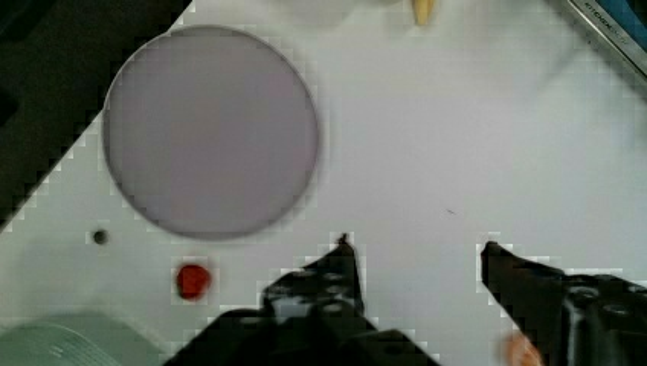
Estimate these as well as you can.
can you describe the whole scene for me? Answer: a pale tabletop is seen from above, with a flat grey disc, a small red object and a tiny dark dot on it. black gripper fingers come in from the bottom, near a greenish clear round thing in the lower left corner. there's a dark area in the upper left and part of a blue and silver object in the upper right.
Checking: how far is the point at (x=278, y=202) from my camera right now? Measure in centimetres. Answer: approximately 51.8 cm
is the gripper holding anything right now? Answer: no, the black fingers look open with nothing between them.
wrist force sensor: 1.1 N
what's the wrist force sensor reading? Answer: the wrist force sensor reads 1.1 N.
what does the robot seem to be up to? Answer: maybe reaching for something on a table
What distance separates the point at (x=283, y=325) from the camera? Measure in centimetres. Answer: approximately 11.1 cm
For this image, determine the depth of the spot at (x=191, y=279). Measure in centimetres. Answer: approximately 52.6 cm
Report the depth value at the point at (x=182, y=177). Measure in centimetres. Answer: approximately 51.5 cm
